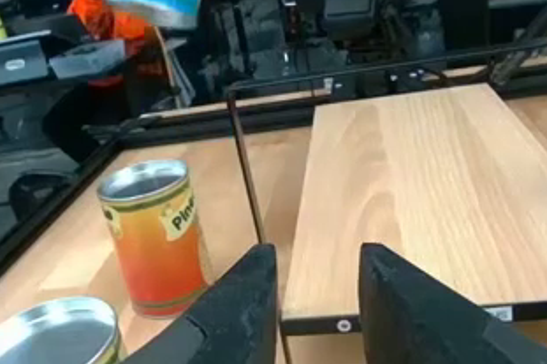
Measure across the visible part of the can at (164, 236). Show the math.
True size: about 5.9 cm
Endpoints: (117, 249), (199, 228)
Size in the image = sqrt((199 - 117)^2 + (249 - 228)^2) = 85 px
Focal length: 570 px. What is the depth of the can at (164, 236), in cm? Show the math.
Depth = focal length * true size / size in the image = 570 * 5.9 / 85 = 39.6 cm
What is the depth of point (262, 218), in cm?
53.8
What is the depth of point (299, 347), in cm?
32.2
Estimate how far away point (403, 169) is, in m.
0.471
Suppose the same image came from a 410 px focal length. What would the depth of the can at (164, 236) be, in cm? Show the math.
Depth = focal length * true size / size in the image = 410 * 5.9 / 85 = 28.5 cm
